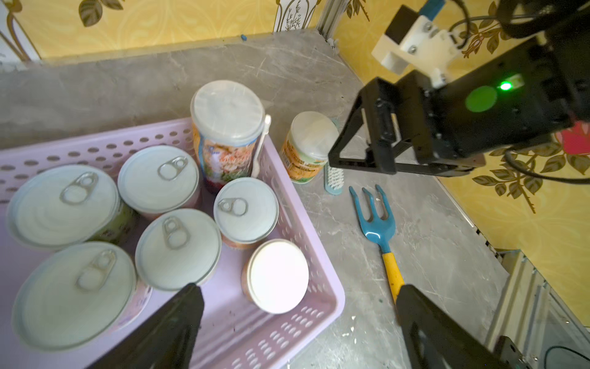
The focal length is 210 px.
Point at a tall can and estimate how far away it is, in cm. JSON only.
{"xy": [225, 134], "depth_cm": 17.9}
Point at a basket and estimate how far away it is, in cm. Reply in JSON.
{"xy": [287, 326], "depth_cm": 22.7}
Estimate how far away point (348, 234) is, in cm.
34.6
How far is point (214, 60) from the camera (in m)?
0.402
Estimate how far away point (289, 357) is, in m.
0.181
